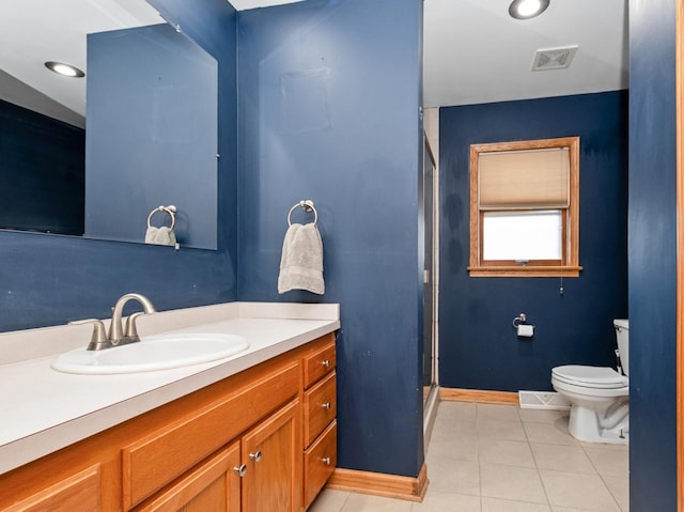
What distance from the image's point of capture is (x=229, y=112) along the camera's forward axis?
206 centimetres

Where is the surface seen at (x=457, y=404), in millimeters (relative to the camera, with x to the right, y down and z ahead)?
(917, 1175, 3242)

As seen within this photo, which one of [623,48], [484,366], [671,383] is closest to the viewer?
[671,383]

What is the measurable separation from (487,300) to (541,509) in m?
1.71

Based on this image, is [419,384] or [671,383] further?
[419,384]

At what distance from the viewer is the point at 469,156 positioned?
3.36 metres

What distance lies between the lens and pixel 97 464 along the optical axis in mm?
711

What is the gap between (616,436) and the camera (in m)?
2.54

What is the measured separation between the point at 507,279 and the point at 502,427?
44.1 inches

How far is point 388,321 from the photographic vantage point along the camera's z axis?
191 centimetres

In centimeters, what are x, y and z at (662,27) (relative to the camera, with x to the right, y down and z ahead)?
(88, -63, 112)

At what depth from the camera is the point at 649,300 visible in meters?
1.20

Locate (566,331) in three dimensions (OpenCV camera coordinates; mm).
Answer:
(1738, 586, 3168)

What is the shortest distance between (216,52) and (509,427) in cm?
287

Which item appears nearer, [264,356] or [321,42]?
[264,356]

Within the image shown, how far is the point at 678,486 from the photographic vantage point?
103 centimetres

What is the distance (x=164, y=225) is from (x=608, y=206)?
3.11 m

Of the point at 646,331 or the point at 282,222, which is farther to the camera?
the point at 282,222

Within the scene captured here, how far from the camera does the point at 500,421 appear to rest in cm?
287

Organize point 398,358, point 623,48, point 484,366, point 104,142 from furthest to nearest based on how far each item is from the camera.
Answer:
point 484,366 > point 623,48 > point 398,358 > point 104,142

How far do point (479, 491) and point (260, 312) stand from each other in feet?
4.45

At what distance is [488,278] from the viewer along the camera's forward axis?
3.31 meters

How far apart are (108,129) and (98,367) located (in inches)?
34.3
